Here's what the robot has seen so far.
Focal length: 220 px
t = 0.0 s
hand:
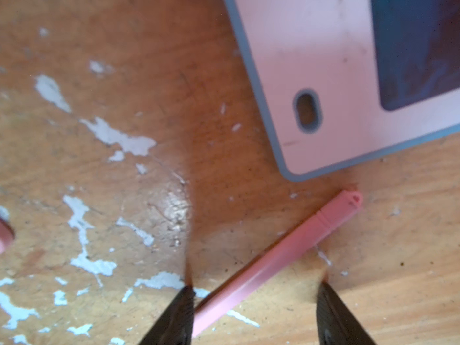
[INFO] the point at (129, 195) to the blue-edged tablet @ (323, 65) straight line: 0.069 m
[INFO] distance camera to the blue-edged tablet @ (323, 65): 0.051 m
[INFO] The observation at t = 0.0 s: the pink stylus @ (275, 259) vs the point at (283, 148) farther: the pink stylus @ (275, 259)
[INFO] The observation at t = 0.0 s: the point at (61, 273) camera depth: 0.099 m
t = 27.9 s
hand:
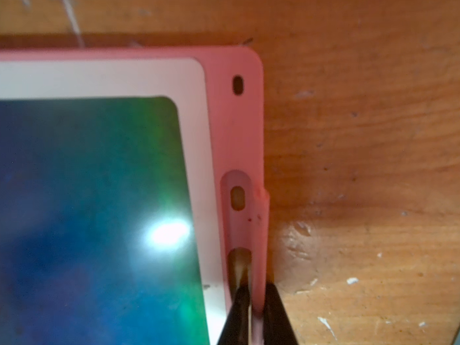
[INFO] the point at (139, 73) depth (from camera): 0.065 m
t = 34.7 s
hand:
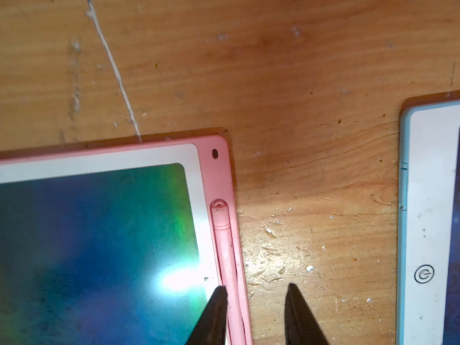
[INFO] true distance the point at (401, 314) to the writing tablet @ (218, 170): 0.148 m
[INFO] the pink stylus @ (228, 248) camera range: 0.135 m
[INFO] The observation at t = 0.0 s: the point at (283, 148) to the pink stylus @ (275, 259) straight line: 0.043 m
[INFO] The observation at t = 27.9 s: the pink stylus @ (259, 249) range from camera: 0.082 m
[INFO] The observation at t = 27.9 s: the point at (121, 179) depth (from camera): 0.077 m
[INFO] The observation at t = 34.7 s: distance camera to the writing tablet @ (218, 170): 0.125 m
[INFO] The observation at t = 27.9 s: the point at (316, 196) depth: 0.076 m
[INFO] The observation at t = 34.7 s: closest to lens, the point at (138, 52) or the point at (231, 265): the point at (138, 52)
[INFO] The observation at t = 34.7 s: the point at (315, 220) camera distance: 0.128 m
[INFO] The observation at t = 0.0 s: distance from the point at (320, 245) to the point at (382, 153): 0.038 m
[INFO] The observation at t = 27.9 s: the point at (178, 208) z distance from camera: 0.081 m
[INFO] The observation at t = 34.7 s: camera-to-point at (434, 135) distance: 0.106 m
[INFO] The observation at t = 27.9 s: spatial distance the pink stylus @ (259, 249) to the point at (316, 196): 0.028 m
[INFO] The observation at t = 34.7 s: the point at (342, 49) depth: 0.107 m
